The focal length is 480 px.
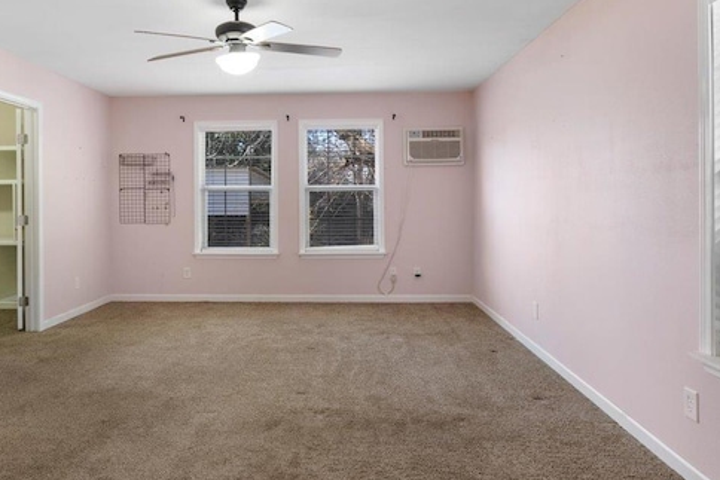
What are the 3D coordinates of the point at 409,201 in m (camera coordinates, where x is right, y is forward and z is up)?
(0.55, 5.48, 0.45)

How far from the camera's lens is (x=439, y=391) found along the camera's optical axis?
301 centimetres

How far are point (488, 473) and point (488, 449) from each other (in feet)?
0.67

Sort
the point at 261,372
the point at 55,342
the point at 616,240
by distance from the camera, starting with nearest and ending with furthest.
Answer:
the point at 616,240, the point at 261,372, the point at 55,342

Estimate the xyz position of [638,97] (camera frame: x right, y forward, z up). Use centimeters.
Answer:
(136, 241, 70)

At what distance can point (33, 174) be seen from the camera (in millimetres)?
4094

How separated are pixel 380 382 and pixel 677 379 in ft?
5.19

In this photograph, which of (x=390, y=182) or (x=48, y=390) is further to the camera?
(x=390, y=182)

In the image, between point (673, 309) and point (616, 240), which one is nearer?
point (673, 309)

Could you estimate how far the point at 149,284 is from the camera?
17.8ft

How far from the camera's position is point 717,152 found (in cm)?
196

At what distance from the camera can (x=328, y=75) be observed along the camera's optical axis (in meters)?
4.55

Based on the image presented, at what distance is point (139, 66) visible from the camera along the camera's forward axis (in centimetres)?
410

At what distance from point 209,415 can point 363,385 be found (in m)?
0.97

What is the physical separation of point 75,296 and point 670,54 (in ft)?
17.1

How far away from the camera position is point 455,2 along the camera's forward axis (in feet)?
9.79

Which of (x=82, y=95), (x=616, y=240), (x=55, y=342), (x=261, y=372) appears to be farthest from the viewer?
(x=82, y=95)

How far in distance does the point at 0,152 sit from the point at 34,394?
3496 mm

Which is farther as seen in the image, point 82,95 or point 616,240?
point 82,95

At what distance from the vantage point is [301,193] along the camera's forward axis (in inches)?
213

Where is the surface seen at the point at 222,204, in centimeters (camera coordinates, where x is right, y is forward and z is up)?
(-164, 551, 43)

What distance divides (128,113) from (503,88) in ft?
13.5

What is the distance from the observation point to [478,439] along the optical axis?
2.43 metres
